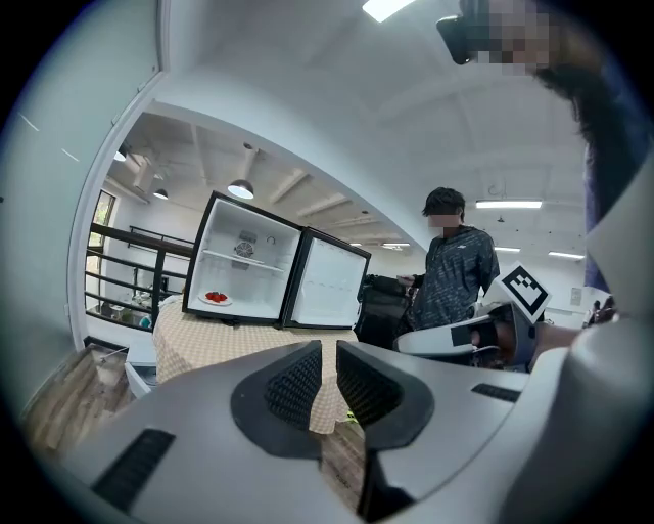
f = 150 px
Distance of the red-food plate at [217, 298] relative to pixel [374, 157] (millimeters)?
Straight line: 2743 mm.
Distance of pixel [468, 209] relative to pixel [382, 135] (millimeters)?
Straight line: 2839 mm.
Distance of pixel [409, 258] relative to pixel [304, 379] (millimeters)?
Straight line: 5954 mm.
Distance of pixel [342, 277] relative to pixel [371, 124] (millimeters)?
Straight line: 2728 mm.
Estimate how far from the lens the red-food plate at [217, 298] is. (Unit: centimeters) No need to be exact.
I'd estimate 57 cm.
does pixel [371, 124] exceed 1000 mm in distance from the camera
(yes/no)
Yes.
